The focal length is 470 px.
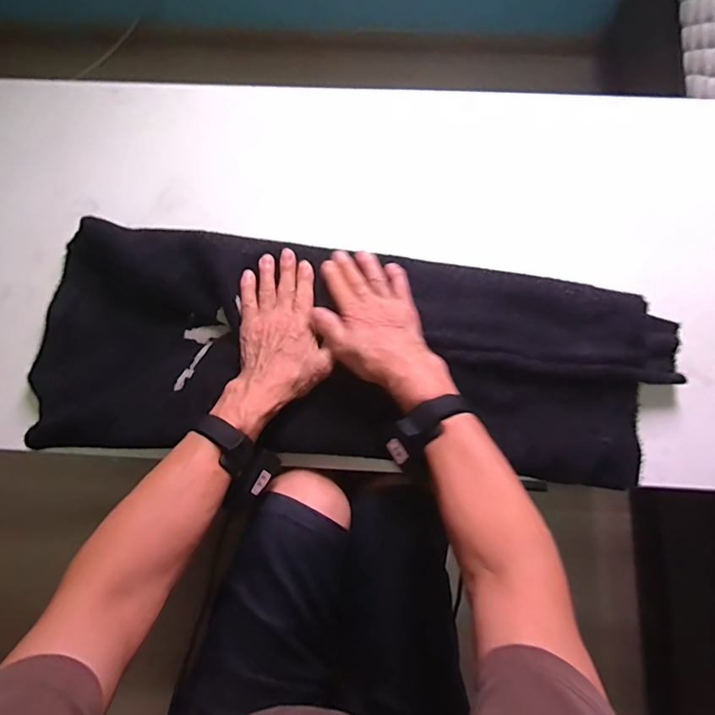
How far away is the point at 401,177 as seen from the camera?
25.35 inches

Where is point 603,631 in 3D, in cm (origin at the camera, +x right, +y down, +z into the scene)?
(44.4, 49.6, 85.2)

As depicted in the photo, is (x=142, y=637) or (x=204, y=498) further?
(x=204, y=498)

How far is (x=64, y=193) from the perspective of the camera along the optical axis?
1.941ft

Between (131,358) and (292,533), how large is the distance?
263 millimetres

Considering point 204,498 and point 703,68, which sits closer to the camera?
point 204,498

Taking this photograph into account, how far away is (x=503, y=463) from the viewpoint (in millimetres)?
408

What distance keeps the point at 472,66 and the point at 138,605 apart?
135.3cm

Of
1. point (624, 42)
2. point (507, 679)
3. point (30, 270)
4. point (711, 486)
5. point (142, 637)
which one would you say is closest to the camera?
point (507, 679)

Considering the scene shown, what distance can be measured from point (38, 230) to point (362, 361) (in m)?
0.444

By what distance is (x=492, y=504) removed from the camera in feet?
1.239

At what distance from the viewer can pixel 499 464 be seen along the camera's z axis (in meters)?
0.406

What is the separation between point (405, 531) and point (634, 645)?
623 millimetres

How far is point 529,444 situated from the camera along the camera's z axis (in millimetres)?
493

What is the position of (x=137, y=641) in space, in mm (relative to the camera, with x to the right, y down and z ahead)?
(-158, 204, 337)

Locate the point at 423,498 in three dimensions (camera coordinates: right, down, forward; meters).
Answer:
(0.070, 0.149, 0.497)

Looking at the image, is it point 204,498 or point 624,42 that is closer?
point 204,498

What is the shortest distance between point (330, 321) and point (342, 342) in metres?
0.029

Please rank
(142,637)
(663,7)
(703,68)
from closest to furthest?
(142,637)
(703,68)
(663,7)

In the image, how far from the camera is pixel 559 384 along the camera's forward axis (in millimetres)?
502

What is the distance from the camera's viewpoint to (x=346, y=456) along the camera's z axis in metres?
0.519

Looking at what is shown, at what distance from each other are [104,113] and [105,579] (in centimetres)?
56.8

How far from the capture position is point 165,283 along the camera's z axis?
53.8cm
